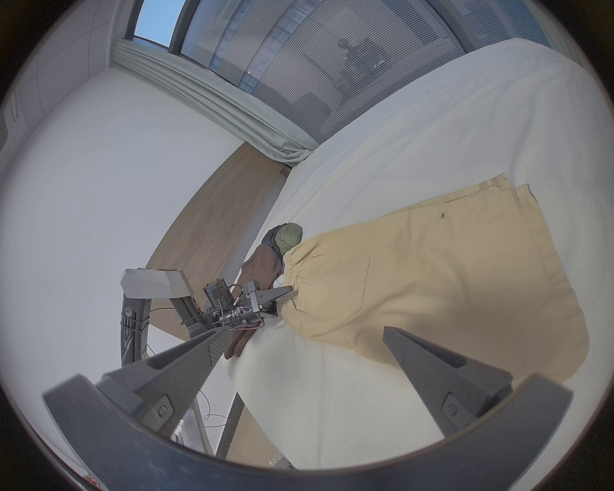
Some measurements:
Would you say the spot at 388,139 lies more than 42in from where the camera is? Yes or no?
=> no
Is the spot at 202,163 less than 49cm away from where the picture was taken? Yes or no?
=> no
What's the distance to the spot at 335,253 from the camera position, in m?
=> 0.320
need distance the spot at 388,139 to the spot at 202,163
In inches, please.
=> 45.7
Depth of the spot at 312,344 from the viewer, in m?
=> 0.280
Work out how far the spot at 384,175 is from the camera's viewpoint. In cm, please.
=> 36.5
